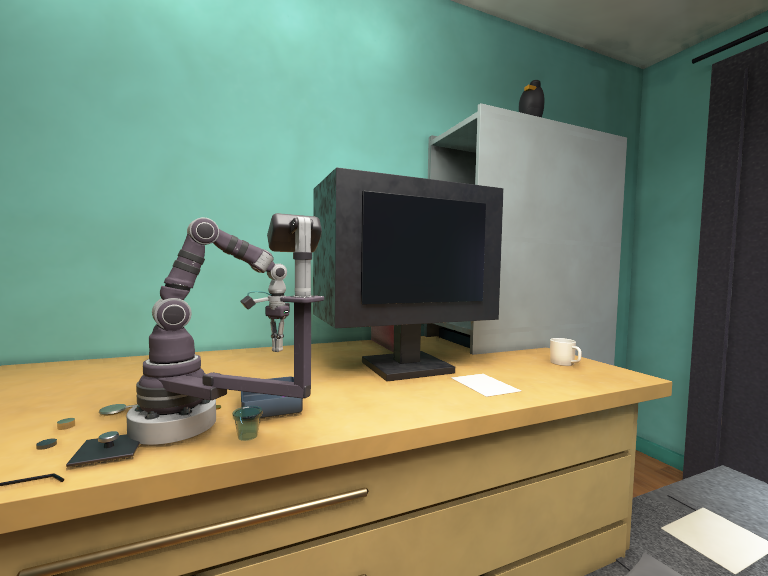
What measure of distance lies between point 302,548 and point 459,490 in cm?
40.5

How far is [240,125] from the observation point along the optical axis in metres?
1.486

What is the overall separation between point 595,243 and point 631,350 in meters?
1.229

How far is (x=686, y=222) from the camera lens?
2.200 metres

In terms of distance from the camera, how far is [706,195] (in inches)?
78.70

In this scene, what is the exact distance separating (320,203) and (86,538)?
0.985 meters

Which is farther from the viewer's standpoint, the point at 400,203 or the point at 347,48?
the point at 347,48

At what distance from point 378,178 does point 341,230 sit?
0.198m

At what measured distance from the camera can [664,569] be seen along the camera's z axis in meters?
1.116

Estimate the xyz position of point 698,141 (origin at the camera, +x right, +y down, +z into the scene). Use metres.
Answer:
(1.885, -0.878, 2.139)

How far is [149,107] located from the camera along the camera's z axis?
4.464 ft

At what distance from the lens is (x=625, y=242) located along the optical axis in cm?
246.4

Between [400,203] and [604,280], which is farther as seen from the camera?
[604,280]

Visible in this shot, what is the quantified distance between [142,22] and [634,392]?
84.74 inches

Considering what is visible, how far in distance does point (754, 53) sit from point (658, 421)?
7.028ft

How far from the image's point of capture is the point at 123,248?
1.357 metres

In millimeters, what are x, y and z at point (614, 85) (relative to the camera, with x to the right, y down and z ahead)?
(1502, -1319, 2325)

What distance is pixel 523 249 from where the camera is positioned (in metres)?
1.575

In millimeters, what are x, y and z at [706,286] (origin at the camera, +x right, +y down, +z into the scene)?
(1810, -8, 2003)

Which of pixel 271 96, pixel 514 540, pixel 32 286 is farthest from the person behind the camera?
pixel 271 96

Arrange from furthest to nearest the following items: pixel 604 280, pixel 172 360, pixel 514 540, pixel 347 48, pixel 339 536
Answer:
pixel 604 280, pixel 347 48, pixel 514 540, pixel 339 536, pixel 172 360

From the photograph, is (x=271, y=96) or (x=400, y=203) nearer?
(x=400, y=203)

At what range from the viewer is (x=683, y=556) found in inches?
48.21
